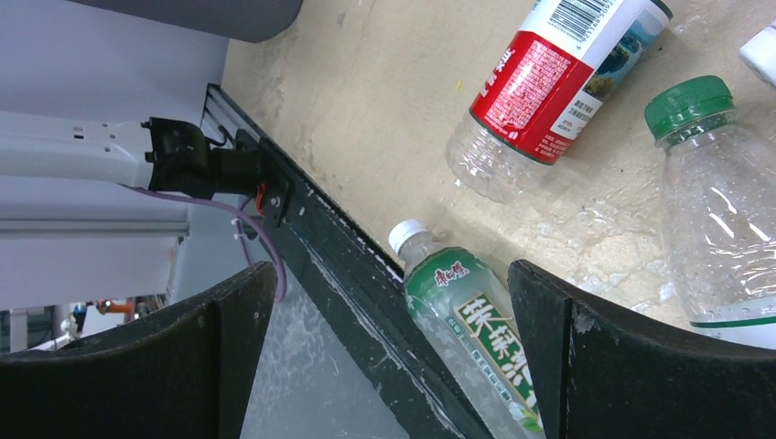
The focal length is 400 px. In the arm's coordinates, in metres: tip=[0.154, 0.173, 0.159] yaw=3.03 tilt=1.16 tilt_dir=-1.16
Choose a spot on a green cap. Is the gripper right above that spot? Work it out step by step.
Green cap: pixel (694, 100)
Spot straight below the gripper: (574, 253)
Gap right in the image ≈ 0.073 m
Gap up in the image ≈ 0.069 m
Image right, in the arm's axes = (cos(yaw), sin(yaw)) = (cos(3.03), sin(3.03)) = (-0.994, 0.111)
Image up, in the arm's axes = (-sin(yaw), cos(yaw)) = (-0.111, -0.994)
Move = gap right × image right + gap up × image up = 0.073 × (-0.994, 0.111) + 0.069 × (-0.111, -0.994) = (-0.080, -0.060) m
New position = tip + move = (0.154, 0.173) + (-0.080, -0.060) = (0.074, 0.113) m
Distance to move = √((-0.080)² + (-0.060)²) = 0.100 m
Lined up (within 0.02 m)? 0.100 ≥ 0.02, so no
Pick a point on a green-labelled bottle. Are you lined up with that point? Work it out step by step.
Green-labelled bottle: pixel (457, 296)
Spot straight below the gripper: (574, 253)
Gap right in the image ≈ -0.048 m
Gap up in the image ≈ -0.028 m
Image right, in the arm's axes = (cos(yaw), sin(yaw)) = (cos(3.03), sin(3.03)) = (-0.994, 0.111)
Image up, in the arm's axes = (-sin(yaw), cos(yaw)) = (-0.111, -0.994)
Move = gap right × image right + gap up × image up = -0.048 × (-0.994, 0.111) + (-0.028) × (-0.111, -0.994) = (0.051, 0.023) m
New position = tip + move = (0.154, 0.173) + (0.051, 0.023) = (0.205, 0.196) m
Distance to move = √(0.051² + 0.023²) = 0.056 m
Lined up (within 0.02 m)? 0.056 ≥ 0.02, so no
